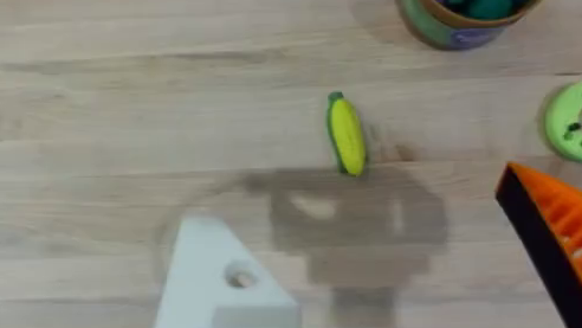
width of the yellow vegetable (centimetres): 3.7
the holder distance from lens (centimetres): 45.2
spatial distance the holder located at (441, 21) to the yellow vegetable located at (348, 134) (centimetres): 15.1
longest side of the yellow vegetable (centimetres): 9.6
